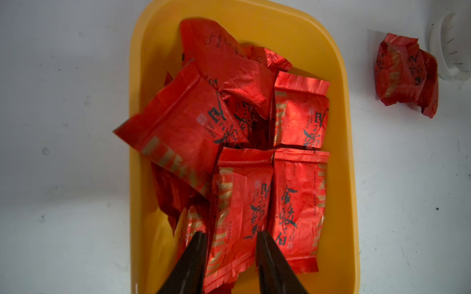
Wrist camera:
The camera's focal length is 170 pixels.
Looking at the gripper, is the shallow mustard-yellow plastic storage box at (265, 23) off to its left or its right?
right
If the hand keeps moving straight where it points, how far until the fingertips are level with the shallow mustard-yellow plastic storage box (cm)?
around 9.7 centimetres
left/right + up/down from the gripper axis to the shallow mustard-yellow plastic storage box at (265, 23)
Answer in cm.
right: 2.6 centimetres; up: 10.9 centimetres
